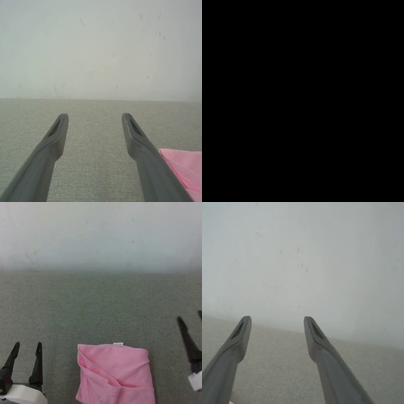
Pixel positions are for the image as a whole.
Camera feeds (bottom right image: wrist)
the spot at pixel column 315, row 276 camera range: 20.5 inches.
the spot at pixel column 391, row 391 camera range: 11.8 inches.
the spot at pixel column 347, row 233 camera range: 17.6 inches.
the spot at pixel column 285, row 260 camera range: 20.3 inches.
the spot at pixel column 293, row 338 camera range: 17.0 inches.
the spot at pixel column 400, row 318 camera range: 20.9 inches.
